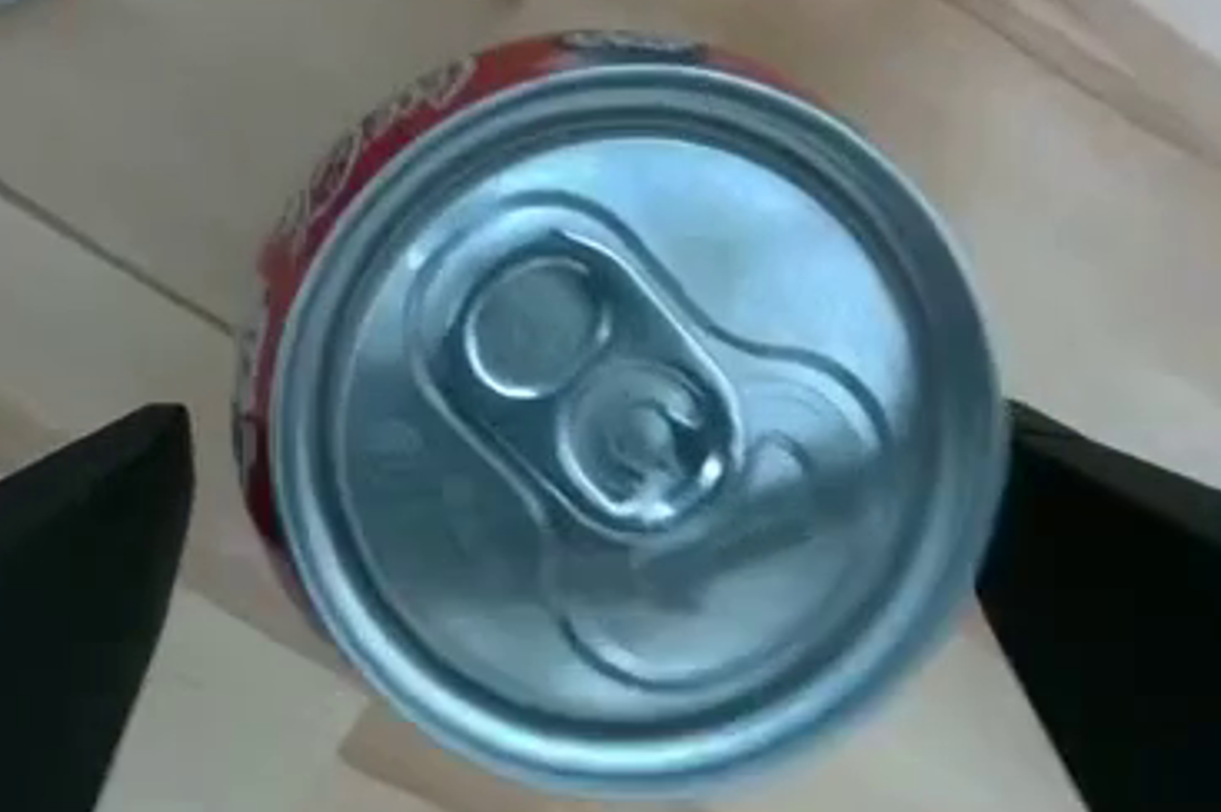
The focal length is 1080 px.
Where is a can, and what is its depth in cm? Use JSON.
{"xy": [623, 404], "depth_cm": 9.4}
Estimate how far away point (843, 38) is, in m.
0.21
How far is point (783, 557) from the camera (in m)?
0.10
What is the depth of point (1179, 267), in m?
0.21
